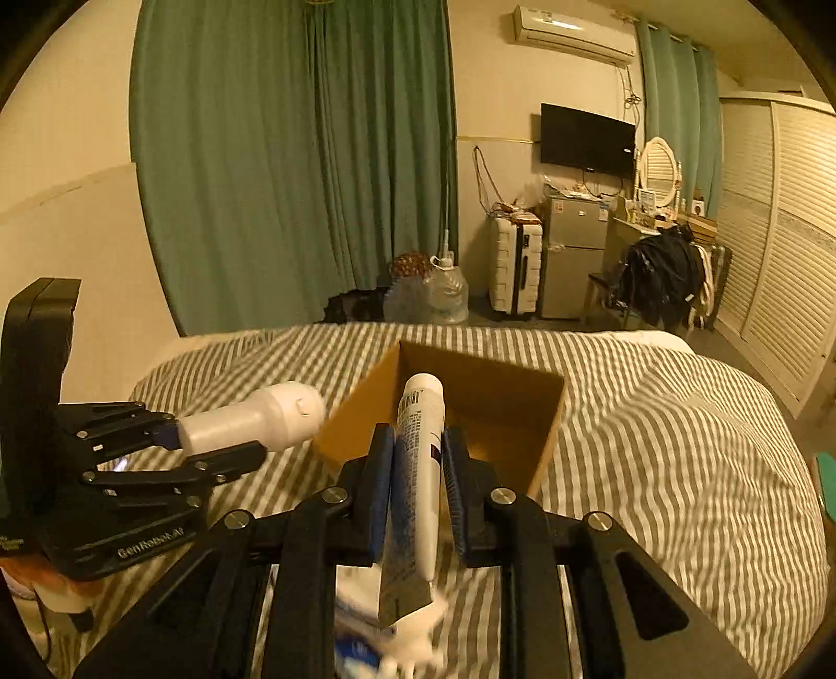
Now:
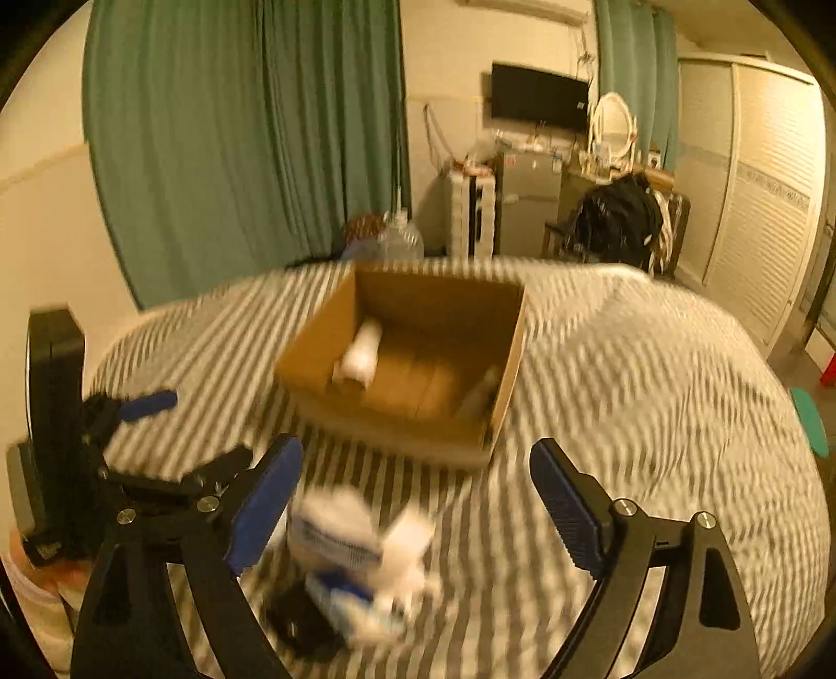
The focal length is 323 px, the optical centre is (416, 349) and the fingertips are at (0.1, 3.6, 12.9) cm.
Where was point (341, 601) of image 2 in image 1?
[353, 667]
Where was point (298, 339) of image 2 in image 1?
[339, 415]
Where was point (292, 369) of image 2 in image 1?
[328, 443]
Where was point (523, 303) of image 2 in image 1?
[563, 393]
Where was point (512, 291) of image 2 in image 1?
[554, 381]
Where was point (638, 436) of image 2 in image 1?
[653, 532]
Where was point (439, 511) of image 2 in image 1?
[456, 587]
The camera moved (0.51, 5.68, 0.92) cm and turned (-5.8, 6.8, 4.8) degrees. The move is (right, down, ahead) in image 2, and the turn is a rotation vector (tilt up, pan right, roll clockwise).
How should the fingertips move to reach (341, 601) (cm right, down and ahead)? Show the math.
Match in image 1: (353, 667)
Lens distortion: too large to triangulate
Depth by eye ≈ 17.0 cm
Right of the camera ≈ -5.2 cm
Down from the camera ≈ 17.6 cm
From the fingertips = (right, down, depth) - fingertips = (-5.2, 17.6, 17.0) - (0.1, 3.6, 12.9) = (-5.3, 14.0, 4.1) cm
Between the fingers? no
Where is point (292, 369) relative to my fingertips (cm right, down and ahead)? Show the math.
Match in image 1: (328, 443)
Lens distortion: too large to triangulate
Depth by eye ≈ 32.0 cm
Right of the camera ≈ -13.0 cm
Down from the camera ≈ 2.0 cm
From the fingertips = (right, down, depth) - fingertips = (-13.0, 2.0, 32.0) - (0.1, 3.6, 12.9) = (-13.1, -1.6, 19.1) cm
Between the fingers? no
